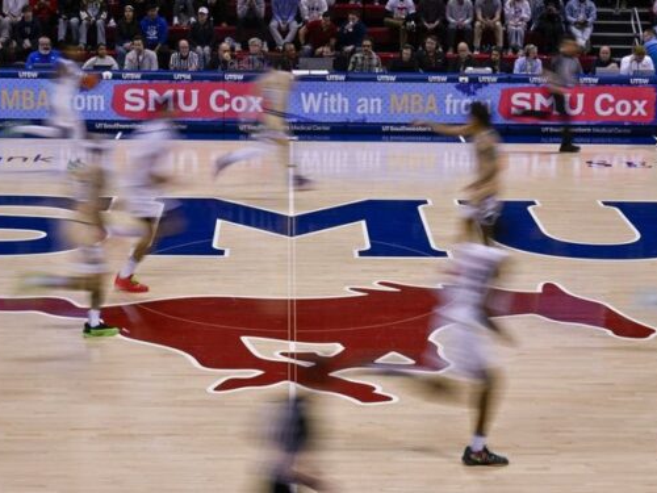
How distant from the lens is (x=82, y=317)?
14164 millimetres

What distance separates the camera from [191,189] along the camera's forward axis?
20563 mm

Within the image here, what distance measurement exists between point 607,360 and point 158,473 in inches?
188

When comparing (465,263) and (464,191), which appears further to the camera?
(464,191)

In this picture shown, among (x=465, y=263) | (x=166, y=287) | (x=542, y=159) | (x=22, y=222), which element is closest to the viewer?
(x=465, y=263)

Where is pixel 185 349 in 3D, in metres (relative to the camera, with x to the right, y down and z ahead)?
(-1.34, 0.96, 13.20)

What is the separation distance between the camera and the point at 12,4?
28.8m

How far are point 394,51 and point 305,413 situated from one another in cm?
2282

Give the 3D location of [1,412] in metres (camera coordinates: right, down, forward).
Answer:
(-2.65, 1.34, 11.41)

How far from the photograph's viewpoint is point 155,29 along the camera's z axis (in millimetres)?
28031

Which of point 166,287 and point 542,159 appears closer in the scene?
point 166,287

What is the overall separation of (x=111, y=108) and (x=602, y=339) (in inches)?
551

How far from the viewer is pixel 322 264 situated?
53.6 ft

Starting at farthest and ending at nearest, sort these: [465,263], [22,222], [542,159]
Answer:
[542,159], [22,222], [465,263]

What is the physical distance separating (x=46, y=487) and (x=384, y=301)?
18.6 ft

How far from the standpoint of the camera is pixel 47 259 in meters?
16.4

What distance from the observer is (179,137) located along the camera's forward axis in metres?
25.0

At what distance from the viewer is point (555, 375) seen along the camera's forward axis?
1260 cm

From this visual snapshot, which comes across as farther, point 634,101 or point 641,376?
point 634,101

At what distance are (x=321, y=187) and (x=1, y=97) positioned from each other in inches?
299

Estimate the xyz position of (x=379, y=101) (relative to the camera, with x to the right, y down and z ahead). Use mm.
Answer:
(924, -2638, 25656)

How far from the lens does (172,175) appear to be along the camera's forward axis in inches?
843

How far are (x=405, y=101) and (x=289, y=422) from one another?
62.6ft
